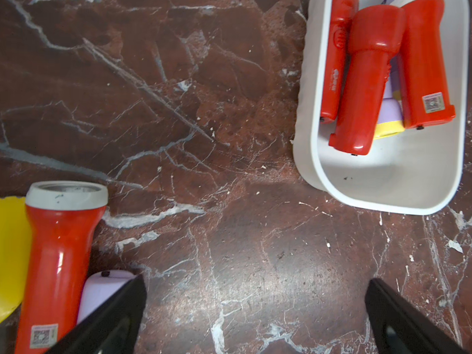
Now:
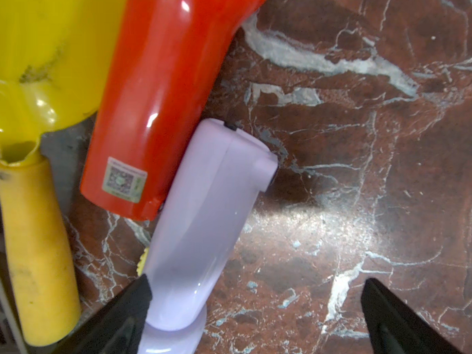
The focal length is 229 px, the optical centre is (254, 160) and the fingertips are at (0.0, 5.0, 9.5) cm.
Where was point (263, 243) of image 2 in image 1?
[156, 331]
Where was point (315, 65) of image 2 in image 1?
[148, 219]
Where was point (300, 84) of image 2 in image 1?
[144, 231]
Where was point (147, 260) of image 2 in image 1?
out of view
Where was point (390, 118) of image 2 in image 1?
[197, 227]
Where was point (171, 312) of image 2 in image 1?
out of view
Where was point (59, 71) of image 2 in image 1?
out of view
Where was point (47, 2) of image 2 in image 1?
out of view
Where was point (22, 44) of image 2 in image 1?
out of view
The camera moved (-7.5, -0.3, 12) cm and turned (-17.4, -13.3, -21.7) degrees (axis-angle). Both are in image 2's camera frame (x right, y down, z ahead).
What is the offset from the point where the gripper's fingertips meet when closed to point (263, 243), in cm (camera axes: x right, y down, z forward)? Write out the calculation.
In image 1: (156, 331)
Lens distortion: small
With the camera's turn undone = (156, 331) rotated by (17.4, 13.3, 21.7) degrees = (189, 205)
Disparity in x = 189 - 263 = -74 px
Pixels from centre = 189 - 254 = -65 px
Depth = (focal length · move right - pixels from centre · move ahead) / disparity = (229 · (-7.5) - (-65) · 12) / (-74) = (-1717.5 - (-780)) / (-74) = -937.5 / (-74) = 12.7 cm
Right of the camera ≈ 0.5 cm
Down from the camera ≈ 4.3 cm
From the fingertips = (right, down, depth) - fingertips = (0.5, 4.3, 12.7) - (0.0, 5.0, 9.5) = (0.5, -0.7, 3.2) cm
Would the fingertips close on that exact spot? no
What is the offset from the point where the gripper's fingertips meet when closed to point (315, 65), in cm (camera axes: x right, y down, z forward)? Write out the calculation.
In image 1: (148, 219)
Lens distortion: small
With the camera's turn undone = (148, 219) rotated by (17.4, 13.3, 21.7) degrees = (207, 118)
Disparity in x = 207 - 315 = -108 px
Pixels from centre = 207 - 254 = -47 px
Depth = (focal length · move right - pixels from centre · move ahead) / disparity = (229 · (-7.5) - (-47) · 12) / (-108) = (-1717.5 - (-564)) / (-108) = -1153.5 / (-108) = 10.7 cm
Right of the camera ≈ 2.8 cm
Down from the camera ≈ -4.2 cm
From the fingertips = (right, down, depth) - fingertips = (2.8, -4.2, 10.7) - (0.0, 5.0, 9.5) = (2.8, -9.2, 1.2) cm
Would the fingertips close on that exact spot? no
